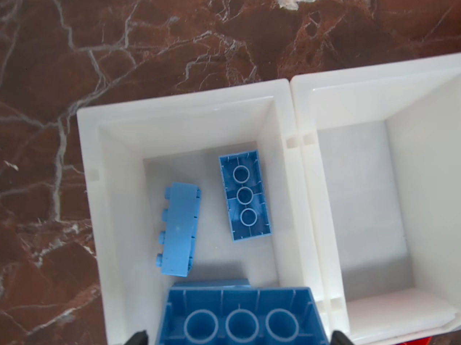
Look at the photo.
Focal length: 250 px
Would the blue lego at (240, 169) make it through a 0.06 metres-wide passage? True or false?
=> true
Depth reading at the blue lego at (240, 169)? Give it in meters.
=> 0.191
